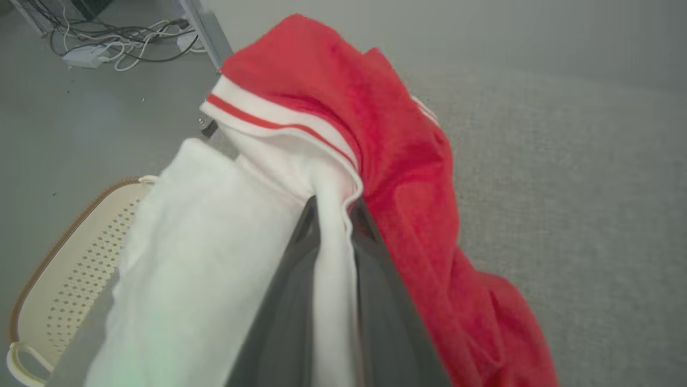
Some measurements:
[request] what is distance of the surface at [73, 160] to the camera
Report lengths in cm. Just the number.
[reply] 73.3
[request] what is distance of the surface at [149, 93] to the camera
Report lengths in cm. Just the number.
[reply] 82.4
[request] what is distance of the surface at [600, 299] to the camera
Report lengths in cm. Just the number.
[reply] 10.3
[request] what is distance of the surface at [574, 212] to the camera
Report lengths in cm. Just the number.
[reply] 12.4
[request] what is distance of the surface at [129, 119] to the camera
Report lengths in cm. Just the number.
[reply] 77.8
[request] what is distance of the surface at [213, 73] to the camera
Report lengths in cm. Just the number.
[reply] 82.0
